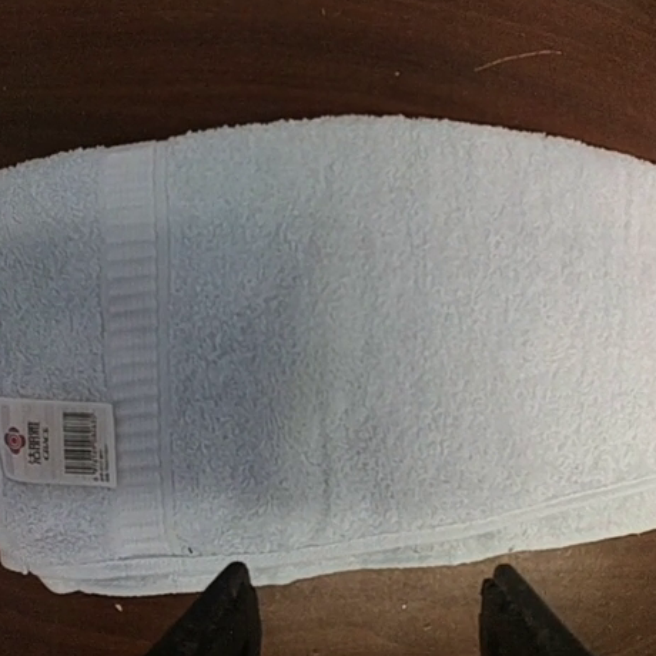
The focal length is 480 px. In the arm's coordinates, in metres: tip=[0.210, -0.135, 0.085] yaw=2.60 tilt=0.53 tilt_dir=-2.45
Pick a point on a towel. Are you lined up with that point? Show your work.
Towel: at (334, 344)
Spot straight below the gripper: (330, 505)
Gap right in the image ≈ 0.001 m
Gap up in the image ≈ 0.057 m
Image right, in the arm's axes = (cos(yaw), sin(yaw)) = (cos(2.60), sin(2.60)) = (-0.857, 0.516)
Image up, in the arm's axes = (-sin(yaw), cos(yaw)) = (-0.516, -0.857)
Move = gap right × image right + gap up × image up = 0.001 × (-0.857, 0.516) + 0.057 × (-0.516, -0.857) = (-0.030, -0.048) m
New position = tip + move = (0.210, -0.135) + (-0.030, -0.048) = (0.180, -0.183) m
Length of the move = √((-0.030)² + (-0.048)²) = 0.057 m
Lined up (within 0.02 m)? 0.057 ≥ 0.02, so no
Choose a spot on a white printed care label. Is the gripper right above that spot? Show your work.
White printed care label: at (53, 441)
Spot straight below the gripper: (330, 505)
Gap right in the image ≈ -0.101 m
Gap up in the image ≈ 0.021 m
Image right, in the arm's axes = (cos(yaw), sin(yaw)) = (cos(2.60), sin(2.60)) = (-0.857, 0.516)
Image up, in the arm's axes = (-sin(yaw), cos(yaw)) = (-0.516, -0.857)
Move = gap right × image right + gap up × image up = -0.101 × (-0.857, 0.516) + 0.021 × (-0.516, -0.857) = (0.076, -0.070) m
New position = tip + move = (0.210, -0.135) + (0.076, -0.070) = (0.286, -0.205) m
Length of the move = √(0.076² + (-0.070)²) = 0.103 m
Lined up (within 0.02 m)? 0.103 ≥ 0.02, so no
